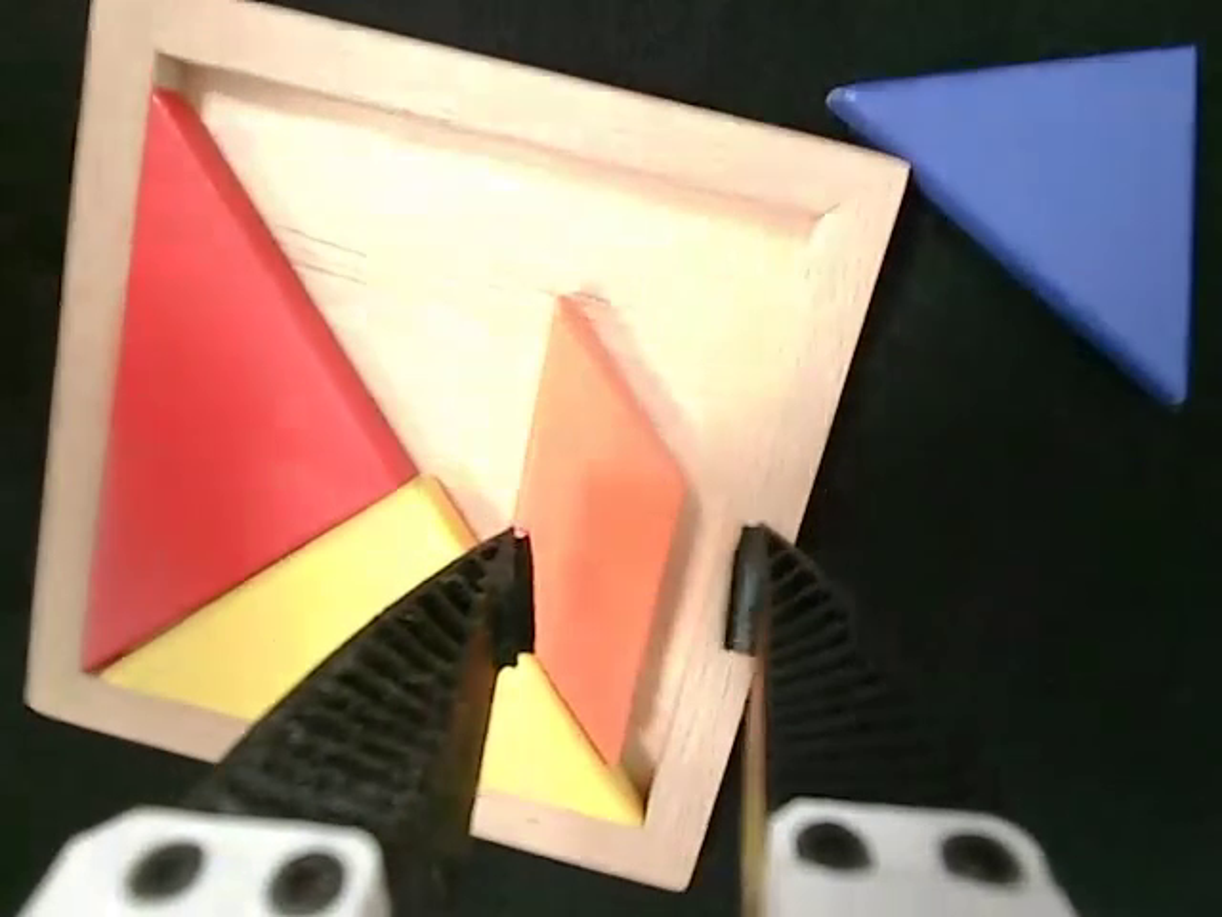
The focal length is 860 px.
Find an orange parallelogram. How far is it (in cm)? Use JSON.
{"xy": [602, 497], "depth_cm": 14.4}
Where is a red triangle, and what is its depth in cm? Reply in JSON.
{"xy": [210, 423], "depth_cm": 14.5}
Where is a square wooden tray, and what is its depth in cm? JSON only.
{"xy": [497, 96], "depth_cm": 13.3}
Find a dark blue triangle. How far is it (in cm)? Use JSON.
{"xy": [1070, 170], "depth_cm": 12.7}
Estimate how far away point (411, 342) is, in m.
0.143
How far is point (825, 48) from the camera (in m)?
0.129
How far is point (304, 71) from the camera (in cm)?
13.5
